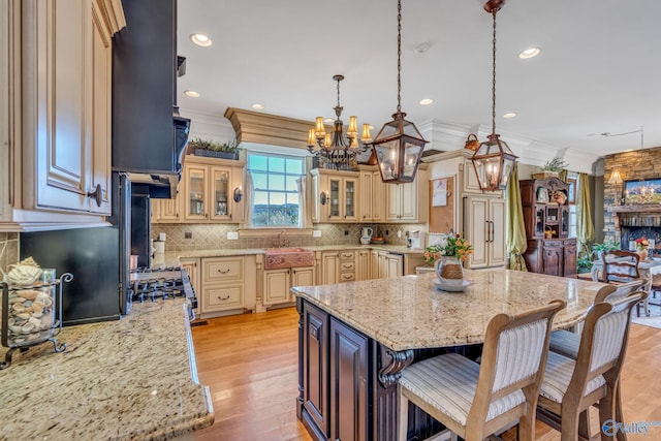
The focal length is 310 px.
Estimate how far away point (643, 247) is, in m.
4.695
